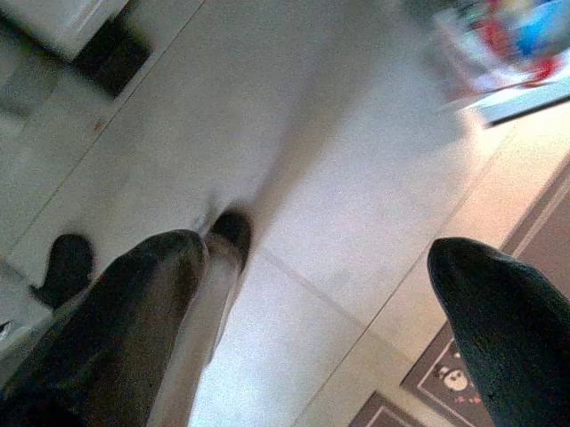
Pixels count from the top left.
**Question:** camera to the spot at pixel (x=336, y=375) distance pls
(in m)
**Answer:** About 0.643m

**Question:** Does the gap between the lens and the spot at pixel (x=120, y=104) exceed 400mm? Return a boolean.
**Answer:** True

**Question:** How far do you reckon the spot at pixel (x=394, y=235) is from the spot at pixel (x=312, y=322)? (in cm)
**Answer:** About 21.2cm

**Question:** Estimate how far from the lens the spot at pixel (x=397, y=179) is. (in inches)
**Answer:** About 25.1in

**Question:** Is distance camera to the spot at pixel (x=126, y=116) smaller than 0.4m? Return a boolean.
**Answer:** False

